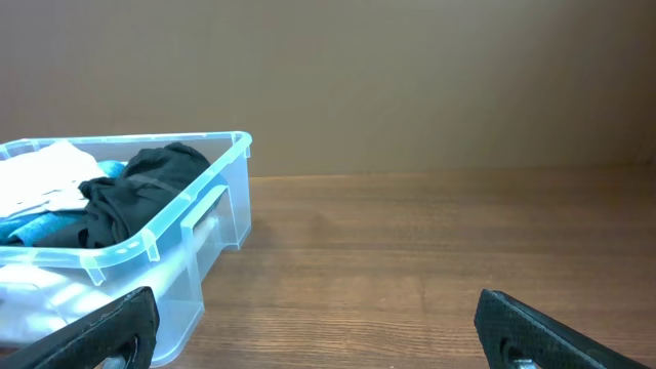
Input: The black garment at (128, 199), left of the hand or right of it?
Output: left
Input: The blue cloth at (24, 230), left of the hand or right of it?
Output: left
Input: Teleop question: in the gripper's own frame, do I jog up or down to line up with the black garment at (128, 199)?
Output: down
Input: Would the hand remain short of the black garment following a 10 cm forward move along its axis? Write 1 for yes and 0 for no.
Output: 1
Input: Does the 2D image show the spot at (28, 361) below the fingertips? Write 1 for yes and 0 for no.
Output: 1
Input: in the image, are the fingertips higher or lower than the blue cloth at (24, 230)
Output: lower
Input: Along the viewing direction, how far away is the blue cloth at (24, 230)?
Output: 32.9 cm
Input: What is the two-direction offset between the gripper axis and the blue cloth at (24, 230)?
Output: 30.2 cm to the left / 10.8 cm down
